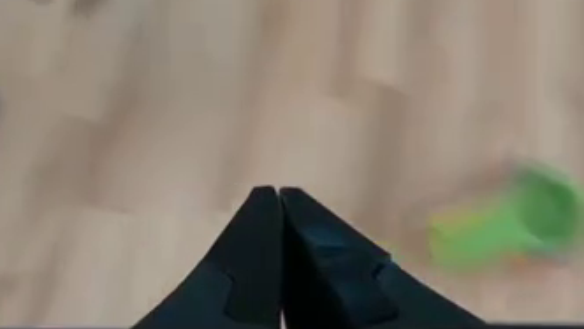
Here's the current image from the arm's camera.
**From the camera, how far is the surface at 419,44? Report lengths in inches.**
Approximately 23.4 inches.

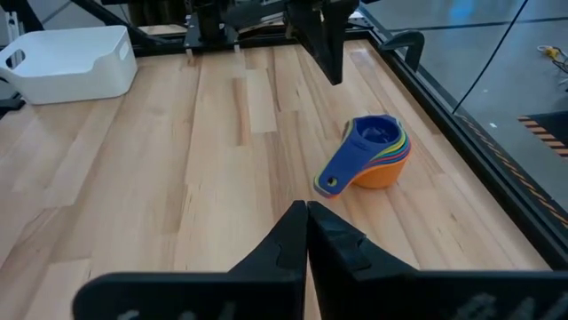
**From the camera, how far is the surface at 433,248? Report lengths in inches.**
Approximately 12.2 inches.

